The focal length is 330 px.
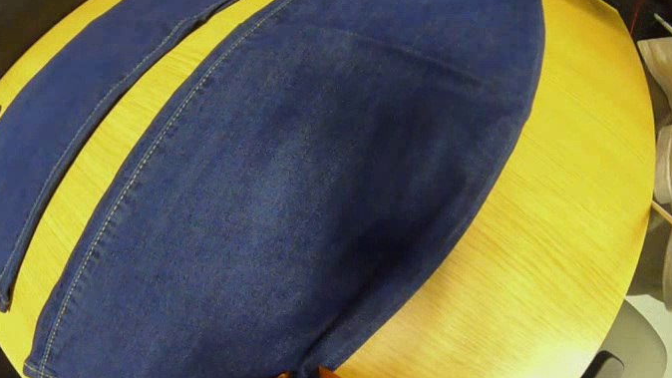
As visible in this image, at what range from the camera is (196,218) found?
0.458ft

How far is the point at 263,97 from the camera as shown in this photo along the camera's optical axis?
6.35 inches

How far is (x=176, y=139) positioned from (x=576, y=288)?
23.5cm

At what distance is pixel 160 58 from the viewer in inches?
7.43

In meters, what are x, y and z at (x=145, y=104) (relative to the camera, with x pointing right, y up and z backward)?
(-0.118, 0.068, -0.172)

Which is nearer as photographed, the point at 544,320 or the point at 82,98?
the point at 544,320

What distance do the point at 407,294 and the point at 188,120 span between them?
0.494 feet

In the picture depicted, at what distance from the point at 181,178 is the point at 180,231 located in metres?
0.031

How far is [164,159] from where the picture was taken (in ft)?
0.500

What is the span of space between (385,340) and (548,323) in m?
0.090

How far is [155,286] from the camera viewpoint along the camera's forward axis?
129mm

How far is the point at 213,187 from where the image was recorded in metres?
0.145

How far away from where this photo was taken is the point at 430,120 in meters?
0.153

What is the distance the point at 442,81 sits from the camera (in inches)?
6.41

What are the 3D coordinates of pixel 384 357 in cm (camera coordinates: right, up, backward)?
(2.3, -8.2, -12.1)

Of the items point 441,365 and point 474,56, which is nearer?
point 441,365

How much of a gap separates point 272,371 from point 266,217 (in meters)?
0.079

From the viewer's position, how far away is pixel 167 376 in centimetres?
11.3

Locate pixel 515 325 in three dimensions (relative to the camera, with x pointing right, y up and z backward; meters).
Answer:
(0.090, -0.069, -0.124)

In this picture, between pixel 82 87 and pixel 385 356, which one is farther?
pixel 82 87

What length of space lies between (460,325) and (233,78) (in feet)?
0.615
